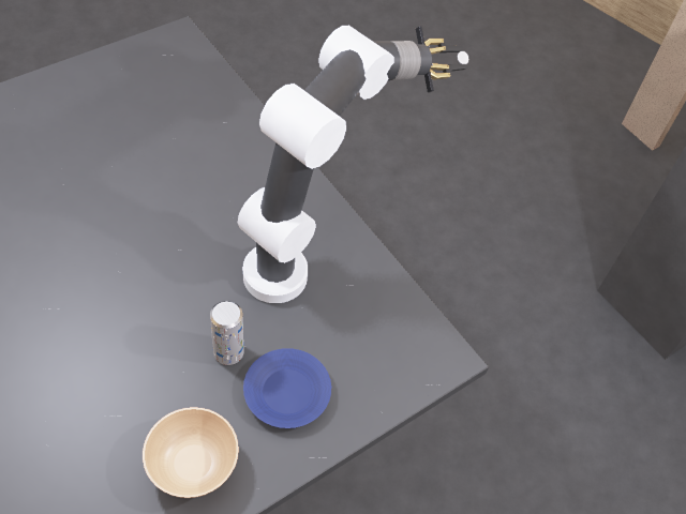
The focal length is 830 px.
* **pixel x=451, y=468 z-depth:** 2.2 m
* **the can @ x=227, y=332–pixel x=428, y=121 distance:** 1.8 m
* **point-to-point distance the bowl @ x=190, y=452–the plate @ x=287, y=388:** 0.2 m
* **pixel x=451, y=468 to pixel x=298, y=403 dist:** 0.9 m
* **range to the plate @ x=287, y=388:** 1.4 m
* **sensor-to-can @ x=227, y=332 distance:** 1.3 m
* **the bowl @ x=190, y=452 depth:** 1.3 m
